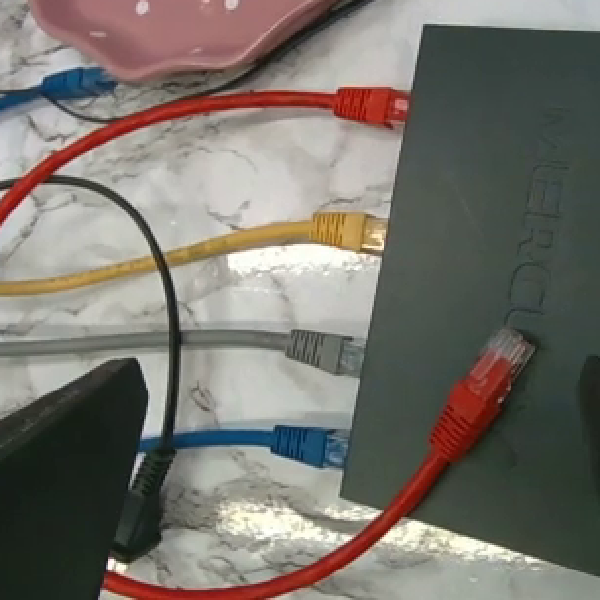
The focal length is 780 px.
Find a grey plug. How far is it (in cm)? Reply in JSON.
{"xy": [325, 353], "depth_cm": 26.7}
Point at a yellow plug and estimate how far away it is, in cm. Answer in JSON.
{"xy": [345, 233], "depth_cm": 26.8}
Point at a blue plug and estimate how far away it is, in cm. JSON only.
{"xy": [311, 441], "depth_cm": 26.7}
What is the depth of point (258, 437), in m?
0.280
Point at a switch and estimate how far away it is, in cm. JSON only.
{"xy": [561, 270], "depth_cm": 22.9}
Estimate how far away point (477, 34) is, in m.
0.244
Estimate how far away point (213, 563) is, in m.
0.298
